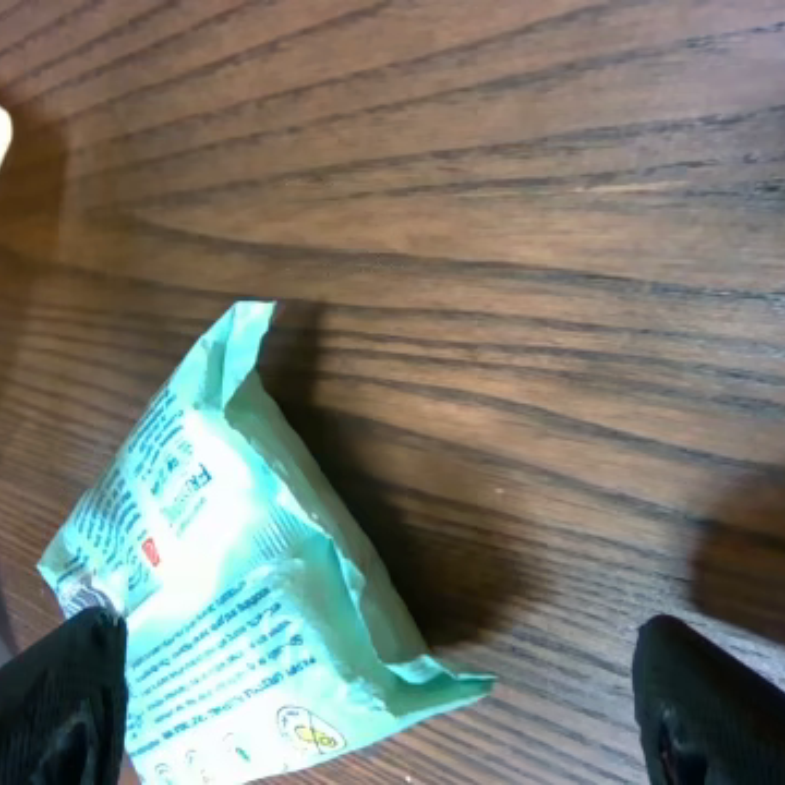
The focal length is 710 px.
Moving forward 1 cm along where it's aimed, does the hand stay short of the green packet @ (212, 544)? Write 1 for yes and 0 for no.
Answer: 1
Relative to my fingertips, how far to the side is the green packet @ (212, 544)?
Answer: Left by 3.1 cm.
